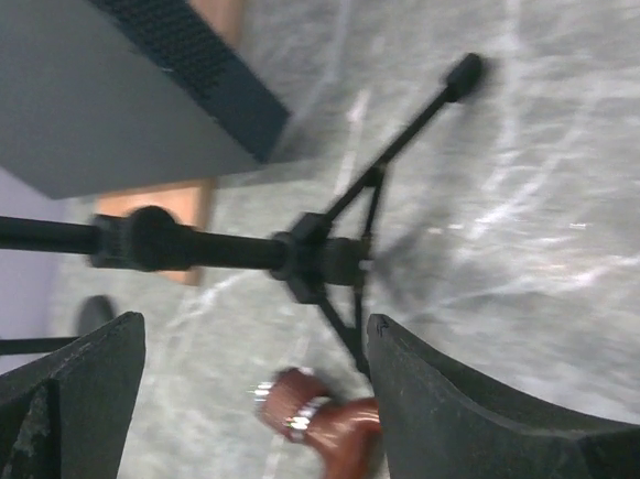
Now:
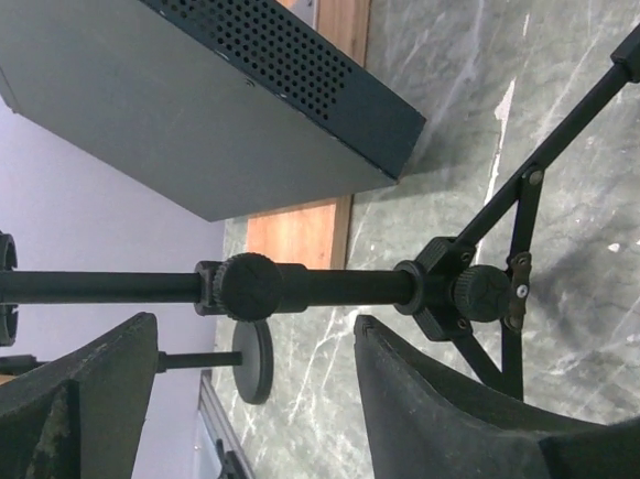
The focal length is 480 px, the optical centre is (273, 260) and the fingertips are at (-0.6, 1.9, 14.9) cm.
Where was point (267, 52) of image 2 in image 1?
[153, 24]
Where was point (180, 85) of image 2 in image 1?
[51, 42]
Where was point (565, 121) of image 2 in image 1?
[404, 128]
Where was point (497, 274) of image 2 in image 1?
[355, 245]
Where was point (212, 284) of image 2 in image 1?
[115, 234]
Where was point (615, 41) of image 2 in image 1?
[441, 69]
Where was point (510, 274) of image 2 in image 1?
[364, 247]
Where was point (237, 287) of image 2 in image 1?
[145, 236]
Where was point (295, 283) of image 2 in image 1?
[194, 242]
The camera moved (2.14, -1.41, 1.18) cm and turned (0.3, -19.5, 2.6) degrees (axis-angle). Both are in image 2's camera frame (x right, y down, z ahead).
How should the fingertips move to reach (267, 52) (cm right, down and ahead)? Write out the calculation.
Same point in image 1: (153, 24)
Lens distortion: small
Corrected for the turn = (153, 24) rotated by (-0.3, 19.5, -2.6) degrees = (309, 36)
Shift in x = 309 − 267 = 42 px
Pixels from centre = 309 − 273 = 36 px
Depth = (focal length × move right − pixels from centre × move ahead) ÷ shift = (480 × 2.14 − 36 × 1.18) ÷ 42 = (1027.2 − 42.48) ÷ 42 = 984.72 ÷ 42 = 23.4 cm
Right of the camera = (x − centre x) × depth ÷ focal length = (267 − 273) × 23.4 ÷ 480 = -0.3 cm
Down from the camera = (y − centre y) × depth ÷ focal length = (52 − 260) × 23.4 ÷ 480 = -10.1 cm
Offset = (right, down, depth) − fingertips = (-0.3, -10.1, 23.4) − (-0.6, 1.9, 14.9) = (0.3, -12.0, 8.5) cm
Is that point where the fingertips would close? no
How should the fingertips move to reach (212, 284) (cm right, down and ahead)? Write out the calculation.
Same point in image 1: (115, 234)
Lens distortion: small
Corrected for the turn = (115, 234) rotated by (-0.3, 19.5, -2.6) degrees = (283, 241)
Shift in x = 283 − 212 = 71 px
Pixels from centre = 283 − 273 = 10 px
Depth = (focal length × move right − pixels from centre × move ahead) ÷ shift = (480 × 2.14 − 10 × 1.18) ÷ 71 = (1027.2 − 11.8) ÷ 71 = 1015.4 ÷ 71 = 14.3 cm
Right of the camera = (x − centre x) × depth ÷ focal length = (212 − 273) × 14.3 ÷ 480 = -1.8 cm
Down from the camera = (y − centre y) × depth ÷ focal length = (284 − 260) × 14.3 ÷ 480 = 0.7 cm
Offset = (right, down, depth) − fingertips = (-1.8, 0.7, 14.3) − (-0.6, 1.9, 14.9) = (-1.2, -1.2, -0.6) cm
Is that point where the fingertips would close? maybe
